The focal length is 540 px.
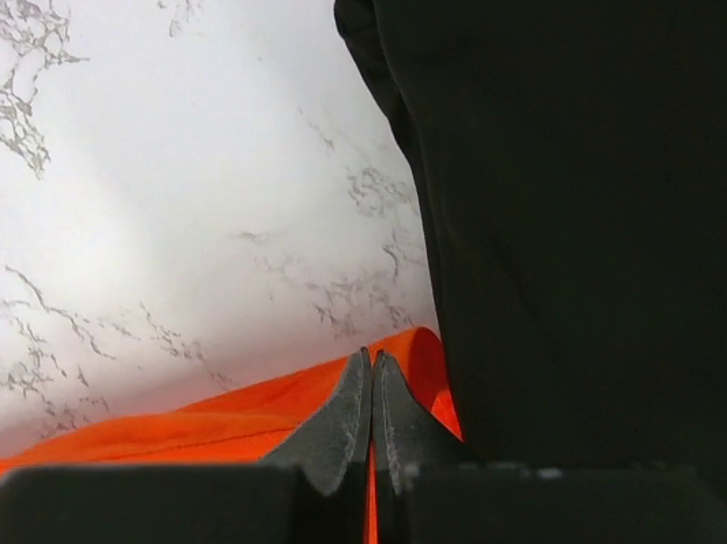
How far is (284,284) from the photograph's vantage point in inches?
8.50

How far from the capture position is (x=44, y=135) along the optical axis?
0.242 meters

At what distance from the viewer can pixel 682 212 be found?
13.0cm

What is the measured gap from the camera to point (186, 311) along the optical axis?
228 millimetres

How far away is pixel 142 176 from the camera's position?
0.230 m

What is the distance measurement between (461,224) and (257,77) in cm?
11.4

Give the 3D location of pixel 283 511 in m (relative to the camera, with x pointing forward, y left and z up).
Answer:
(0.033, 0.005, -0.015)

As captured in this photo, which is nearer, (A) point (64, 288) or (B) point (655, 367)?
(B) point (655, 367)

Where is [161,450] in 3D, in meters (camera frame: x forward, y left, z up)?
(0.210, 0.080, -0.071)

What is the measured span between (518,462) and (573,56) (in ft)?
0.357

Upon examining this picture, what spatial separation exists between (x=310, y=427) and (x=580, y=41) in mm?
117

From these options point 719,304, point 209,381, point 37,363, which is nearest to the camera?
point 719,304

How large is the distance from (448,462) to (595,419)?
0.079 m

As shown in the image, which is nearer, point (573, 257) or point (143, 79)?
point (573, 257)

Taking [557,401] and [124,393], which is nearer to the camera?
[557,401]

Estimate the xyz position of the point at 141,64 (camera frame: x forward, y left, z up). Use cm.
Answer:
(22.8, 9.3, 8.7)

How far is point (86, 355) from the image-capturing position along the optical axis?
0.241 m

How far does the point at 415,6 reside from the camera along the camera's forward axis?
15.1cm

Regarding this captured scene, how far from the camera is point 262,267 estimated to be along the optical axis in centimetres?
21.8

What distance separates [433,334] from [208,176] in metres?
0.112

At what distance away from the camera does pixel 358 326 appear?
0.209 meters

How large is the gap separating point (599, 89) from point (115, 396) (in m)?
0.224

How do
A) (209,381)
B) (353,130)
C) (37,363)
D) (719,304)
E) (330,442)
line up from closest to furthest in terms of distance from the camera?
(330,442) → (719,304) → (353,130) → (209,381) → (37,363)
